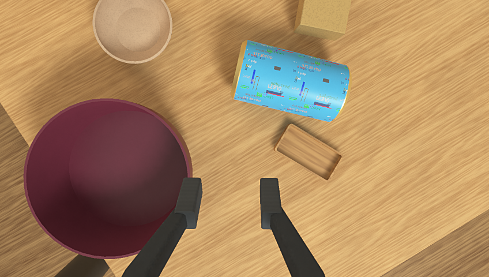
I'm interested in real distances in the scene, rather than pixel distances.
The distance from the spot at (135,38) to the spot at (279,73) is 0.179 m.
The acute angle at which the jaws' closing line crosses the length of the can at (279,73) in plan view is 13 deg.
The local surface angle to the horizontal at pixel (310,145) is 0 deg.
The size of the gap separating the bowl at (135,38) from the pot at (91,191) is 0.045 m.
